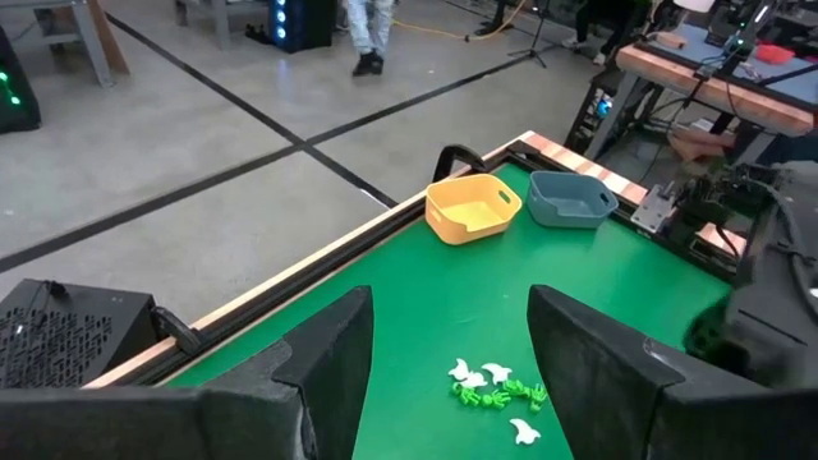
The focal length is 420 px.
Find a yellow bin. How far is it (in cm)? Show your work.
Pixel: (473, 203)
Opposite edges: (425, 217), (520, 199)
Apparent size = √((520 - 425)² + (217 - 199)²) = 97 px
Real size ≈ 17.6 cm
Distance = focal length × real size / apparent size = 420 × 17.6 / 97 = 76.2 cm
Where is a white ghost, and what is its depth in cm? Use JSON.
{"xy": [499, 371], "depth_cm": 53.2}
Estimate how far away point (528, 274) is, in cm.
68.0
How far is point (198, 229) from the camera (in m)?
1.86
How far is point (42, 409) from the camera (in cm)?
3.5
